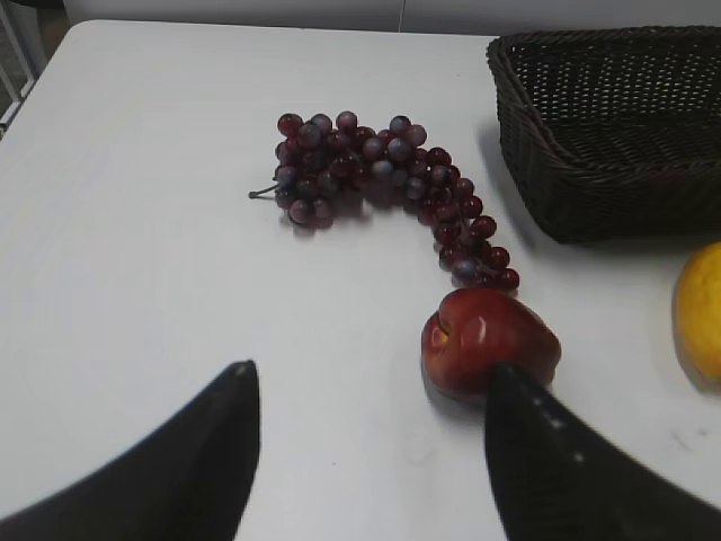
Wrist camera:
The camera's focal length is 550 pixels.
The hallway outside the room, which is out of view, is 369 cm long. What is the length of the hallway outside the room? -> 369 cm
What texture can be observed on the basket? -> The basket has a woven texture.
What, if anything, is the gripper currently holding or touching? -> The gripper does not appear to be holding anything.
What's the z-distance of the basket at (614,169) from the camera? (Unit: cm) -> roughly 37.8 cm
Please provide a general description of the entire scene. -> A white tabletop holds a bunch of dark red and purple grapes, a shiny red fruit, and a dark woven basket. A rounded yellow object is partly visible at the right edge. Two dark, blurred gripper fingers extend into view from the bottom.
